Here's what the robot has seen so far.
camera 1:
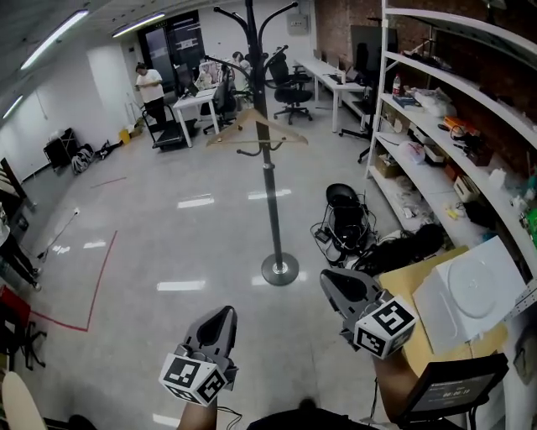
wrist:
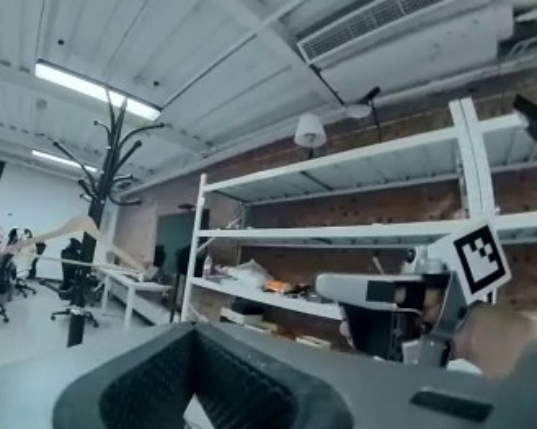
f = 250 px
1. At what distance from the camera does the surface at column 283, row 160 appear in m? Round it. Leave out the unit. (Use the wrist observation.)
2.6
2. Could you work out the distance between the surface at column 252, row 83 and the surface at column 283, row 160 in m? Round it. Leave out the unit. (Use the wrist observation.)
0.8
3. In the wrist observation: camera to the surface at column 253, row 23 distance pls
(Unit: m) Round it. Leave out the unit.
1.4
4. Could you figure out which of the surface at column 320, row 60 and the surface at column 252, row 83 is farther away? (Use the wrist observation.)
surface at column 252, row 83
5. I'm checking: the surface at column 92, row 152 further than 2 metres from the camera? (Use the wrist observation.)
yep
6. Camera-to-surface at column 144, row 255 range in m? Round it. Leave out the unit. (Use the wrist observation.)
3.9
